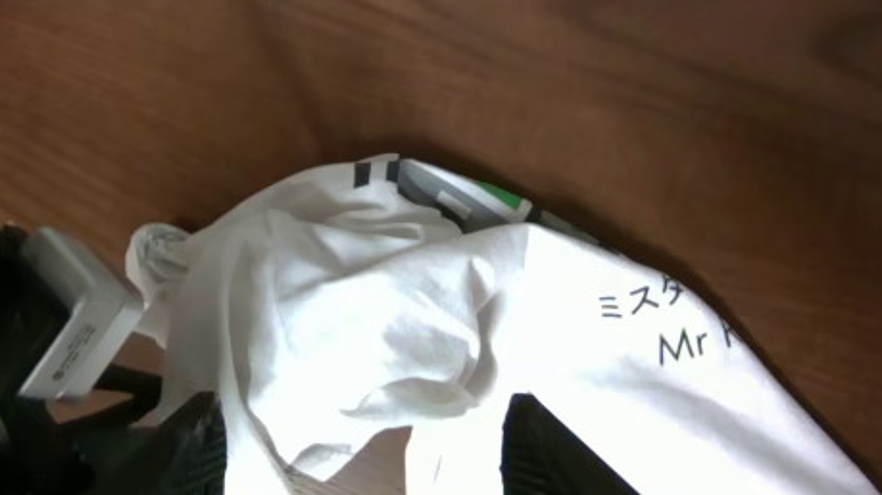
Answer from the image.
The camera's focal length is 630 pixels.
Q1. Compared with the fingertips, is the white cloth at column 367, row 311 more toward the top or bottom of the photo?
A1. top

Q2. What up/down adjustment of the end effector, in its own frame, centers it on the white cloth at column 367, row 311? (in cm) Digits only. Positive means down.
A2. 8.2

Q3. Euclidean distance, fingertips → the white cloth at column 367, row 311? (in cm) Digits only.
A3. 18.0

